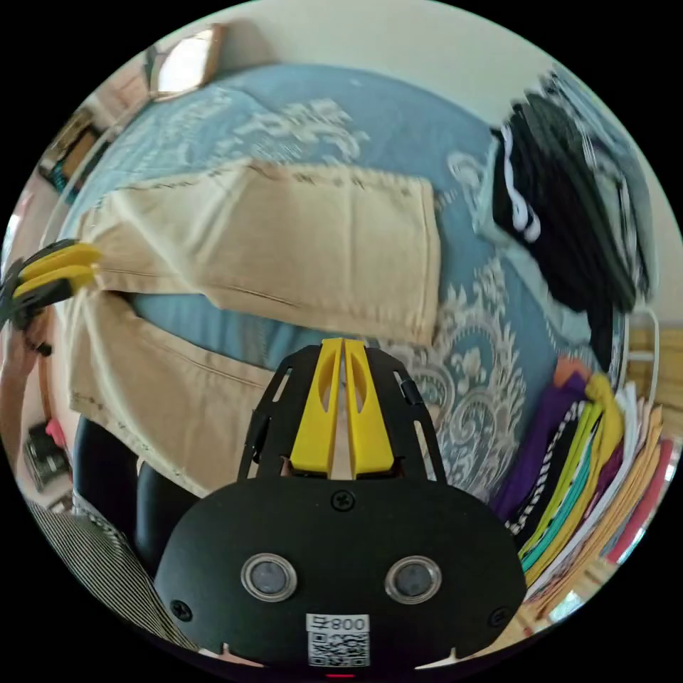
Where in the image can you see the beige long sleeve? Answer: I don't see the beige long sleeve anywhere in the frame.
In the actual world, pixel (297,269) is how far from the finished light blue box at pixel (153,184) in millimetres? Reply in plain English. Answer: No finished light blue box in view, so I can't say.
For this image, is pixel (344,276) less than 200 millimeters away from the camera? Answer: nope
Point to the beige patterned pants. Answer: (284,242)
